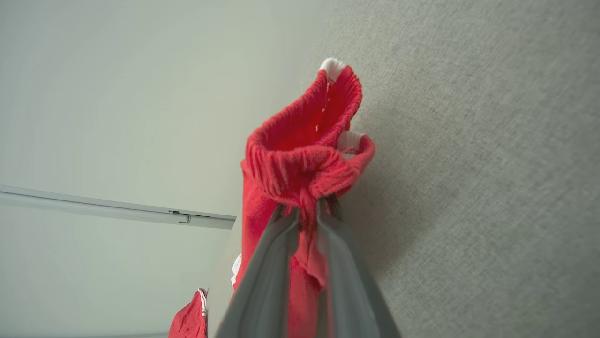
What distance is pixel [416, 275] from the camera at?
Answer: 11.8 centimetres.
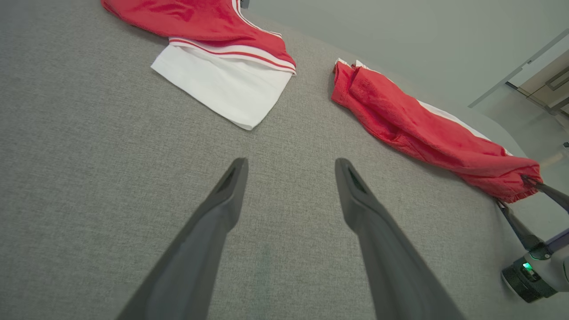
What distance is the shorts near [422, 129] from the camera at?
Answer: 26.6 centimetres.
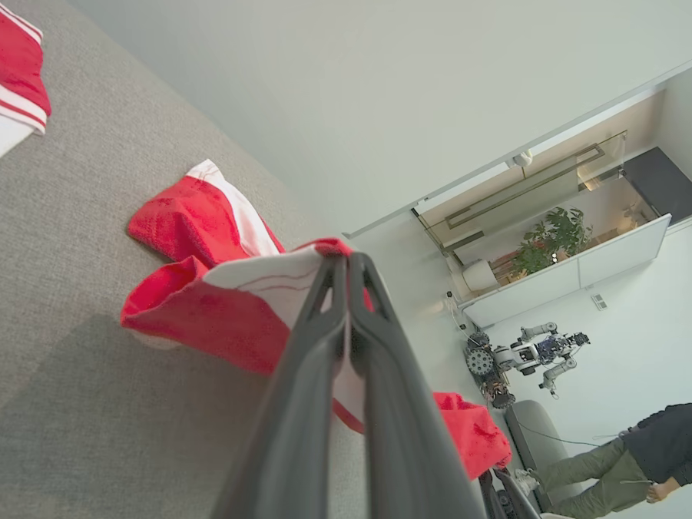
What distance is the person near [665, 456] from the camera at?
Answer: 216.9 centimetres.
